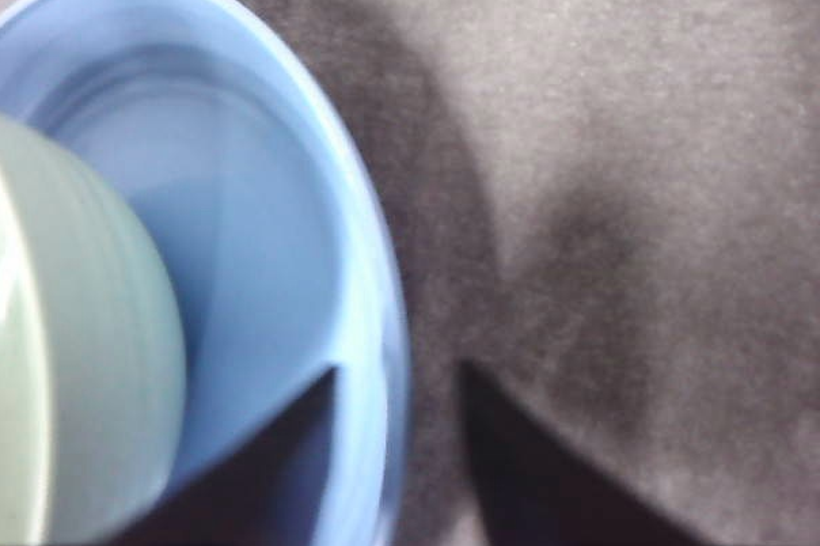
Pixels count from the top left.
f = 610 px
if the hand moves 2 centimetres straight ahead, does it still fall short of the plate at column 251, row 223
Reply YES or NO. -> YES
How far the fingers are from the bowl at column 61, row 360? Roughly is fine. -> The fingertips are 6 centimetres from the bowl at column 61, row 360.
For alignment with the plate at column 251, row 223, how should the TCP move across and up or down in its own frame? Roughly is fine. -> Shift it 4 centimetres to the left and 2 centimetres up.
